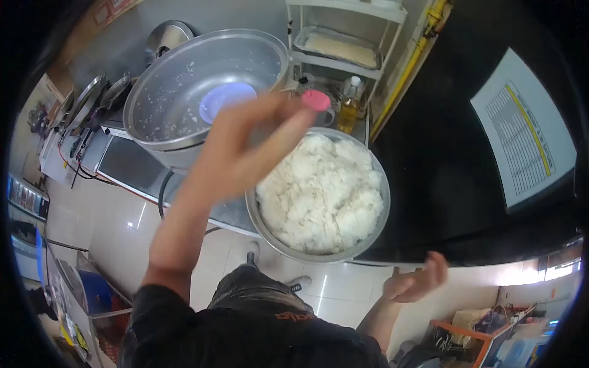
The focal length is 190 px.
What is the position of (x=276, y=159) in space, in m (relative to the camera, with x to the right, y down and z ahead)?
(-0.013, -0.019, 0.143)

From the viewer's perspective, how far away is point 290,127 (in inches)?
5.70

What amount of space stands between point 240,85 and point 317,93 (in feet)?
0.935

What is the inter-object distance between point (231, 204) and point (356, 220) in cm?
44.1

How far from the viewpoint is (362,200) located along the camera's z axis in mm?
407

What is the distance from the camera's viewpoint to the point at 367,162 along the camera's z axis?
466 mm

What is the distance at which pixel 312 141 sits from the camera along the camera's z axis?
1.529 ft

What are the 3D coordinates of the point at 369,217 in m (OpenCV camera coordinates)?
(0.162, 0.072, 0.387)

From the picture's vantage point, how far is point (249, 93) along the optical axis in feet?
2.008

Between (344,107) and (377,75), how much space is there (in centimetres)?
18.1

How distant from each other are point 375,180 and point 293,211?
0.743 ft

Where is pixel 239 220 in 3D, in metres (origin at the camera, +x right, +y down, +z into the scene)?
(-0.199, 0.133, 0.662)

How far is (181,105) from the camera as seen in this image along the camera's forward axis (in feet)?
1.898

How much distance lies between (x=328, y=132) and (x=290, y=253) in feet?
1.092

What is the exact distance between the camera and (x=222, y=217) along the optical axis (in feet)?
2.088

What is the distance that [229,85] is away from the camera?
613mm

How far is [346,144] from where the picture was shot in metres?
0.455
